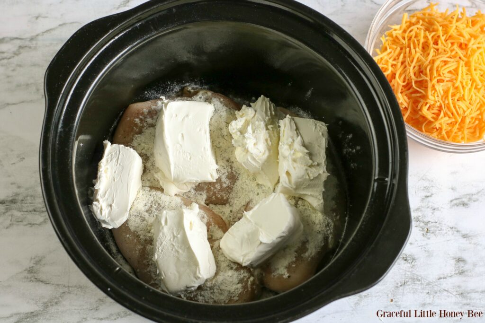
In real life, the slow cooker handle at (381, 248) is about 89 millimeters long.
In real life, the cream cheese chunk at (184, 145) is about 74 millimeters long.
In real life, the cream cheese block at (302, 159) is about 76 millimeters long.
Comparing the cream cheese chunk at (184, 145) with the slow cooker handle at (381, 248), the object at greater depth is the cream cheese chunk.
